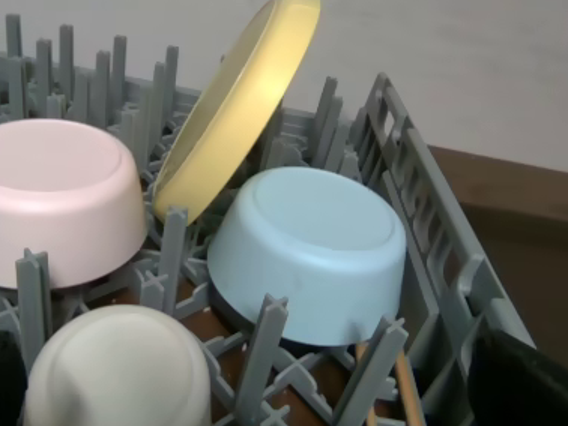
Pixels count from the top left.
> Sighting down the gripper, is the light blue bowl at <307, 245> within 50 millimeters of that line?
No.
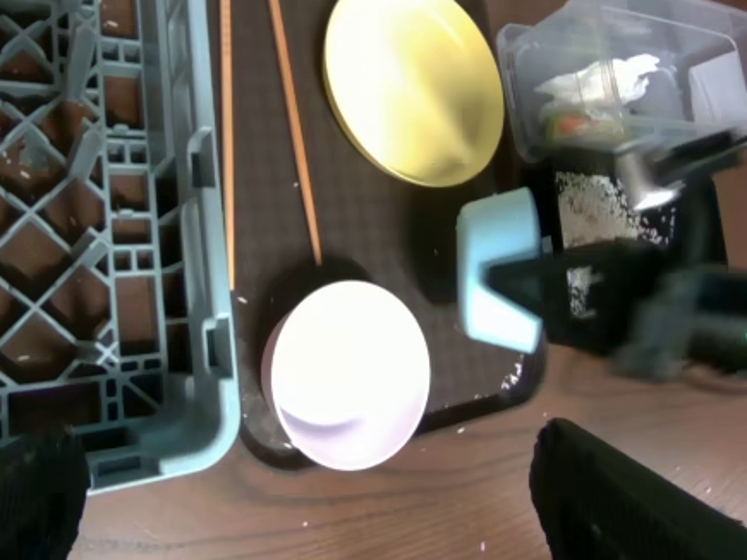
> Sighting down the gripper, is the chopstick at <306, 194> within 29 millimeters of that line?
No.
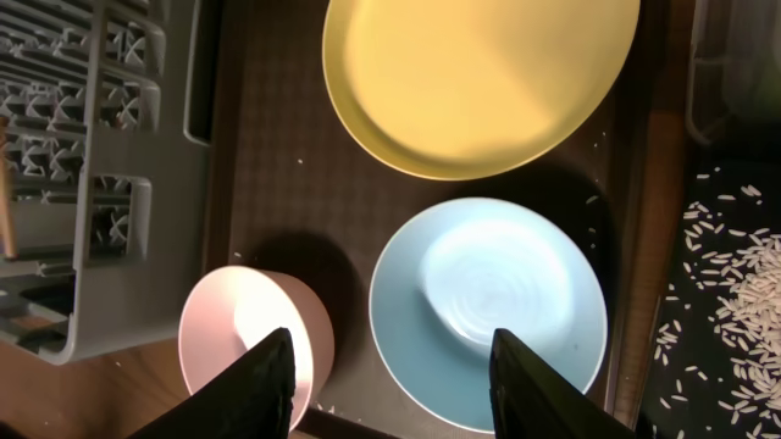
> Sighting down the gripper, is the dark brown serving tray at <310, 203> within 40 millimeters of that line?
No.
